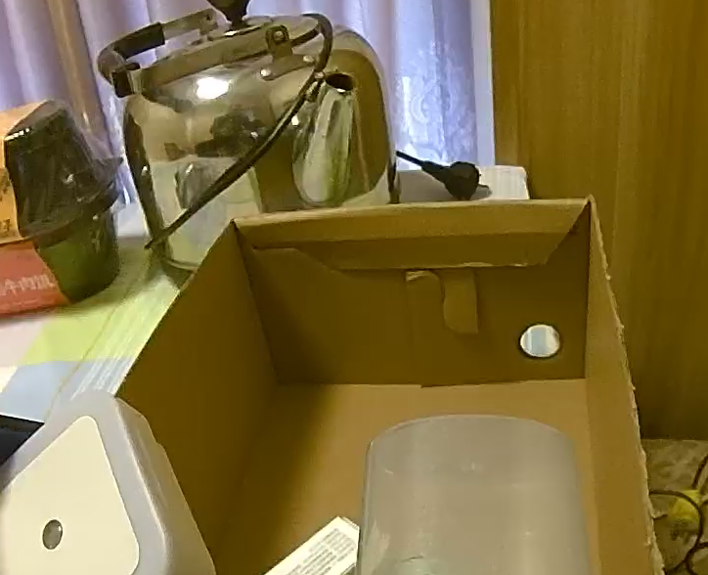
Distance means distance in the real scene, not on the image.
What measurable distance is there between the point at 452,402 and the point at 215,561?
0.18 metres

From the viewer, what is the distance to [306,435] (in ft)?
1.49

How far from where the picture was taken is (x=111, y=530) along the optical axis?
160 millimetres

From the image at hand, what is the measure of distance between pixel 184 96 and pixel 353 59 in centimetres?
13.0

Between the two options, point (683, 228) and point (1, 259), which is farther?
point (683, 228)

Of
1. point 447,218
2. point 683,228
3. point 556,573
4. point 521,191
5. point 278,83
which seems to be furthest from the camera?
point 683,228

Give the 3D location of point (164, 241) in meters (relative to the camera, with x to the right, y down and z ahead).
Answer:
(-0.160, -0.043, 0.603)

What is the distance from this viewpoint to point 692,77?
2.199ft

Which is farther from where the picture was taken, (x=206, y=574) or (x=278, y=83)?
(x=278, y=83)

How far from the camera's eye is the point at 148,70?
47.6 centimetres

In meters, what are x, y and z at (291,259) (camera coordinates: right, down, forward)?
(-0.037, -0.017, 0.439)

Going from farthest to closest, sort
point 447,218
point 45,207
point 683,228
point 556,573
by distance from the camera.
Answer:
point 683,228, point 45,207, point 447,218, point 556,573

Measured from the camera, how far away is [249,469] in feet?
1.42

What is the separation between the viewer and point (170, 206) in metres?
0.59

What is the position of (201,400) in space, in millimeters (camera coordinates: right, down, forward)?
(-83, 58, 385)

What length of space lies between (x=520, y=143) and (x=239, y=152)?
1.090 feet

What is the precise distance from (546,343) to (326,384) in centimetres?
14.9

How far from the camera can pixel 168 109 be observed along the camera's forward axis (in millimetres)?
547

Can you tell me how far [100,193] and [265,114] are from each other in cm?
18.7

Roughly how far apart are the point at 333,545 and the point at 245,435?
0.524 ft

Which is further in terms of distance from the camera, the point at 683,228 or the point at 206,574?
the point at 683,228

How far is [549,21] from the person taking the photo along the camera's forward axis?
0.66 metres

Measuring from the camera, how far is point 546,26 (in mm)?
669
